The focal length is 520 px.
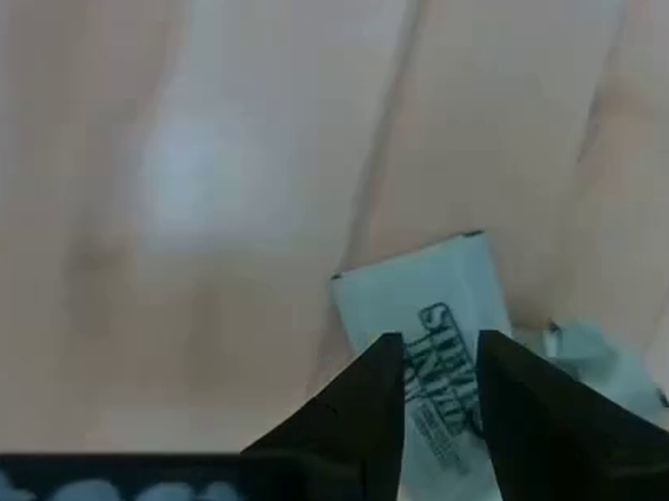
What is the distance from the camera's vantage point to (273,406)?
122 mm

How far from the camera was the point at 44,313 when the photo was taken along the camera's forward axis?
120 millimetres

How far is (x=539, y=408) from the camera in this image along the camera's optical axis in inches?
2.67

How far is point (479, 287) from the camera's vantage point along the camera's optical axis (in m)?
0.113

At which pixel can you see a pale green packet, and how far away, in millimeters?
(434,364), 114 millimeters

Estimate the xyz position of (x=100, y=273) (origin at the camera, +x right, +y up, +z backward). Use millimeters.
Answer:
(-50, -5, -119)

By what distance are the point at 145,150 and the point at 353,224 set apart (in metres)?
0.046

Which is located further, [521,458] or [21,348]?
[21,348]

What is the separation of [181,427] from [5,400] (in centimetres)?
3.8

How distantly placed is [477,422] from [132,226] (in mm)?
87

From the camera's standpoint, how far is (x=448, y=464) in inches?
4.56

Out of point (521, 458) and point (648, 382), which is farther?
point (648, 382)

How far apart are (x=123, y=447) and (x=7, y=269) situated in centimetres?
4.6

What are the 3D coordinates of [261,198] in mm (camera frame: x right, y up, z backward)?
(-15, 11, -115)

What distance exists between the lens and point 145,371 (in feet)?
0.399

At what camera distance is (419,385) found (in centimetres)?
11.5

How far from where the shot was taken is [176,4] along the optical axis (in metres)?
0.110
